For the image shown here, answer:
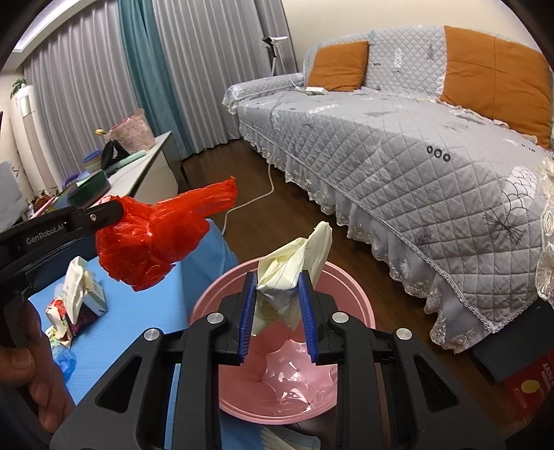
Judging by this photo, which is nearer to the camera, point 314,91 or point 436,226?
point 436,226

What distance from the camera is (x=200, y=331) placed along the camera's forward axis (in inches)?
2.67

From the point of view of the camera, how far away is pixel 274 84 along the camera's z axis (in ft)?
4.868

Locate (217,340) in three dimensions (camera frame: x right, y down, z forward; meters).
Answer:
(-0.022, 0.042, 0.068)

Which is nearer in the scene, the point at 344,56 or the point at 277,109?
the point at 277,109

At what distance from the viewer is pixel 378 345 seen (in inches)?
2.56

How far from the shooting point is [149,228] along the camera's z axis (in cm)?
13.4

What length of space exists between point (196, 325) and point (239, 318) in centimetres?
1.8

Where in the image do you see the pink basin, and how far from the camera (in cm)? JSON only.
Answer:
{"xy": [349, 287], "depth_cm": 27.2}

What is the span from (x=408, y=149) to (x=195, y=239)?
37.1cm

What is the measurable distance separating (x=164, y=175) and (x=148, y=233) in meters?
0.731

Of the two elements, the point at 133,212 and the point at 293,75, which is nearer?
the point at 133,212

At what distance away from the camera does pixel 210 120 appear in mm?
1923

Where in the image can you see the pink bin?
(214, 305)

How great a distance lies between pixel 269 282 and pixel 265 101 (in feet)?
4.134

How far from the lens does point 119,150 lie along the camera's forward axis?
0.644 meters

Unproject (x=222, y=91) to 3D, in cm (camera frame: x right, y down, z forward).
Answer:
(-54.9, -137.1, 179.3)

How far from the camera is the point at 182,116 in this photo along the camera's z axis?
5.842 ft

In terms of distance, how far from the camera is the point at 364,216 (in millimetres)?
543
